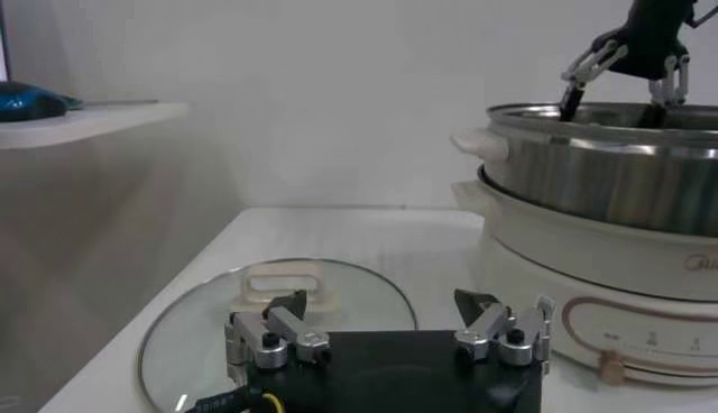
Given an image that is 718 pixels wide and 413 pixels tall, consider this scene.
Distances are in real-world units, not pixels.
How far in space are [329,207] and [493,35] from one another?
442mm

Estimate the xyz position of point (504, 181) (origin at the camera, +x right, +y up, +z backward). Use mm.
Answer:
(143, 31, -365)

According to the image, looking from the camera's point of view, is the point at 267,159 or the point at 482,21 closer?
the point at 482,21

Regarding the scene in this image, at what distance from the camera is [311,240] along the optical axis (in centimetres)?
63.0

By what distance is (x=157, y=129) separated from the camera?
753 millimetres

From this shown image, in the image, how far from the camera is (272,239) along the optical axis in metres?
0.638

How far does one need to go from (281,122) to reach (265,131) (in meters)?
0.038

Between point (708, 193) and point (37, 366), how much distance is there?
142.6cm

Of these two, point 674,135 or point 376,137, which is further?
point 376,137

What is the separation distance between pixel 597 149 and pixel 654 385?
0.719 ft

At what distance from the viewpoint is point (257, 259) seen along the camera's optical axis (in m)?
0.567

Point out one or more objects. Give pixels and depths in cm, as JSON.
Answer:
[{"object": "cover", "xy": [201, 336], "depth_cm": 39.5}]

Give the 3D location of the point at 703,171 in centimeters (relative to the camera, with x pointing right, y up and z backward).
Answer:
(23.7, 2.9, -25.3)

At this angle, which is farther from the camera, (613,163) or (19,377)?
(19,377)

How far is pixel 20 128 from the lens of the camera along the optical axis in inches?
13.38

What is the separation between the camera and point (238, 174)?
77.3cm

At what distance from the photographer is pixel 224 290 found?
0.479 m

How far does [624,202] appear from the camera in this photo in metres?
0.279
